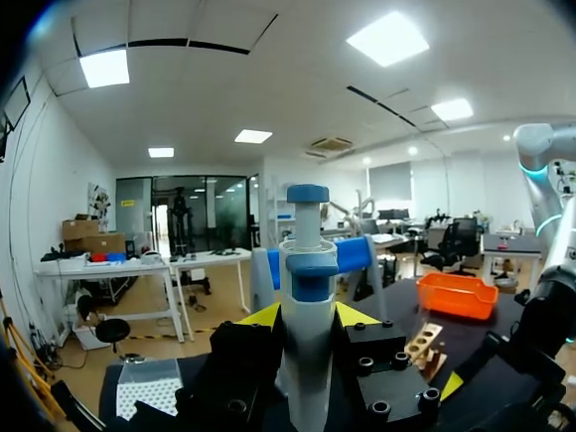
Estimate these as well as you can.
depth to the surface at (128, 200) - 455 centimetres
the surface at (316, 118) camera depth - 316 centimetres
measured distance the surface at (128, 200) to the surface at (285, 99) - 488 centimetres
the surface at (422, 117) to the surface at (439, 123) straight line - 44 centimetres
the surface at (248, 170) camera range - 628 centimetres
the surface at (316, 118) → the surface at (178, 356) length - 358 centimetres
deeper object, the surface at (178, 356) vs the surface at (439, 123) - the surface at (439, 123)
